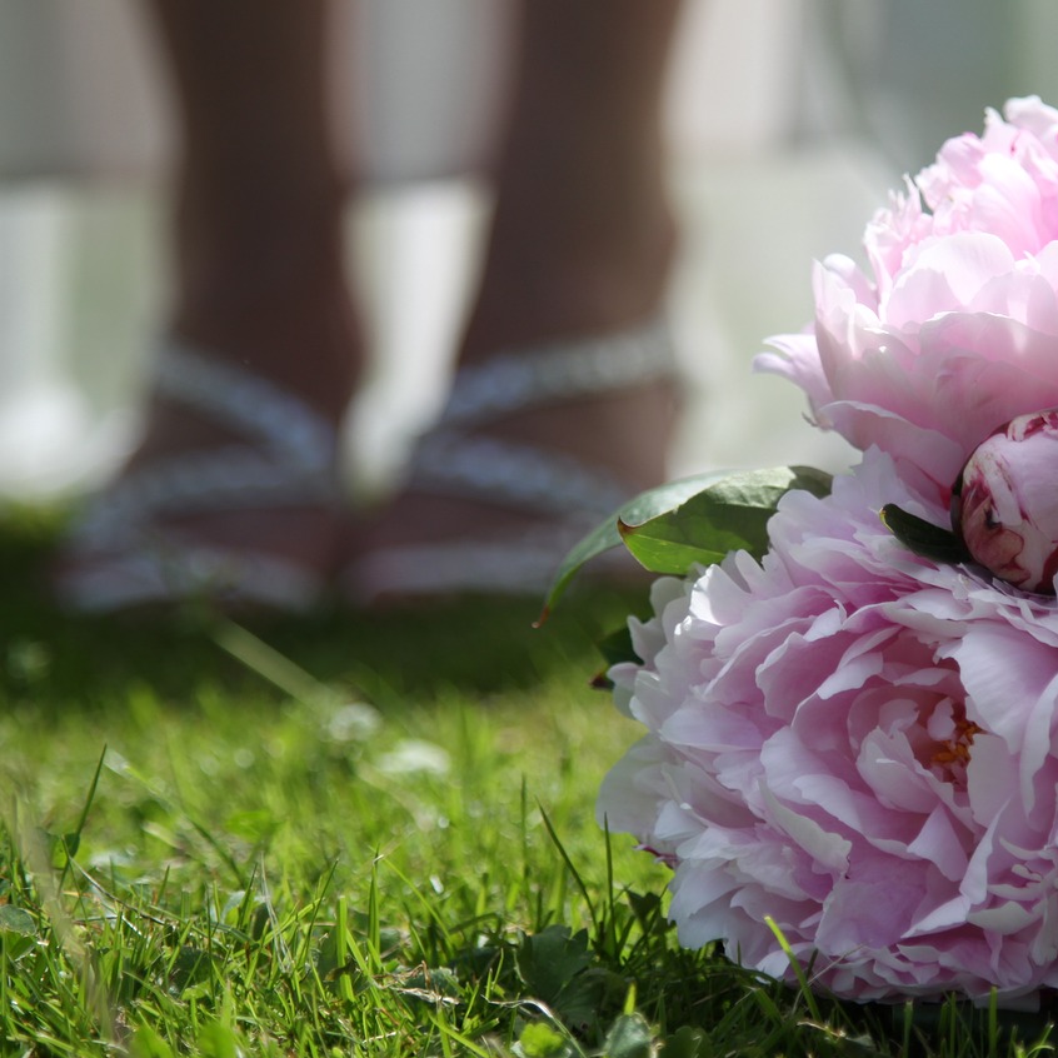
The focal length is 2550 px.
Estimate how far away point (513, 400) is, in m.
0.987
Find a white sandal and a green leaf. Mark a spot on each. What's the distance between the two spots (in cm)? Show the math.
White sandal: pixel (514, 472), depth ≈ 97.1 cm
Green leaf: pixel (660, 508), depth ≈ 48.9 cm
Gap in the image plane ≈ 8.4 cm
Depth gap = 97.1 - 48.9 = 48.2 cm
Total distance = √(gap in the image plane² + depth gap²) = √(8.4² + 48.2²) = 48.9 cm
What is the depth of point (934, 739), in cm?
46.0
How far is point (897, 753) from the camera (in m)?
0.452
